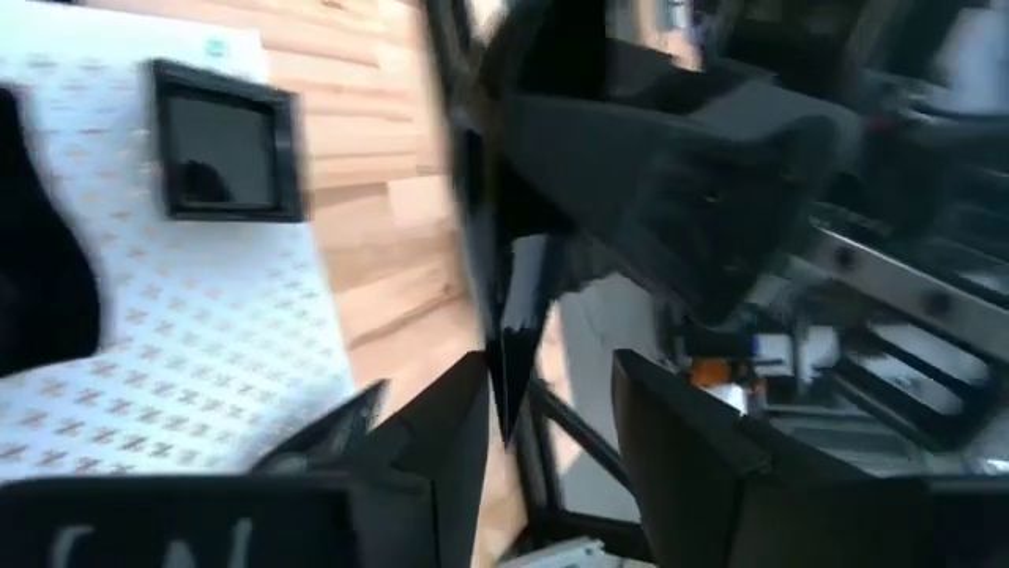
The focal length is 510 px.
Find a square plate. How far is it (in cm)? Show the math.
Pixel: (221, 142)
Endpoints: (222, 76), (233, 220)
Apparent span = sqrt((233 - 222)^2 + (220 - 76)^2) = 144 px
True span: about 6.3 cm
Depth = focal length * true span / apparent span = 510 * 6.3 / 144 = 22.3 cm
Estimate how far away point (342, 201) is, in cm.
46.2
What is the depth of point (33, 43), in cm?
18.1
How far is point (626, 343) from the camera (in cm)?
331.9
